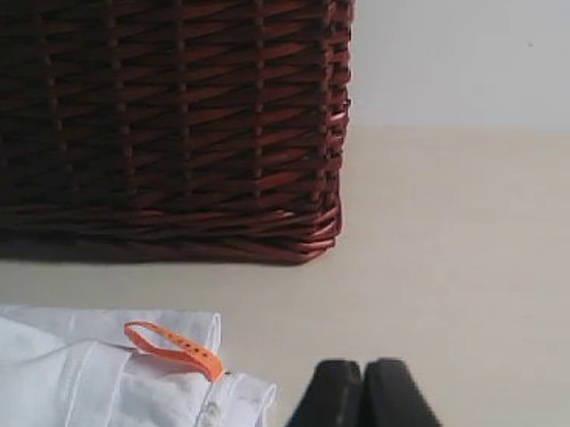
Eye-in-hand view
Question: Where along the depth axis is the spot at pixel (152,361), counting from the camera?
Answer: Roughly 41.5 cm.

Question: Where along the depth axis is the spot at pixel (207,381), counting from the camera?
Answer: Roughly 39.7 cm.

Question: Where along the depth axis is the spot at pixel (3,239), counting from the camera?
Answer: Roughly 51.4 cm.

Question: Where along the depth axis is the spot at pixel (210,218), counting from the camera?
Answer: Roughly 48.6 cm.

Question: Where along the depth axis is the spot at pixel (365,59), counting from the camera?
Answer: Roughly 65.8 cm.

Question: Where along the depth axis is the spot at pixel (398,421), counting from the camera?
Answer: Roughly 9.4 cm.

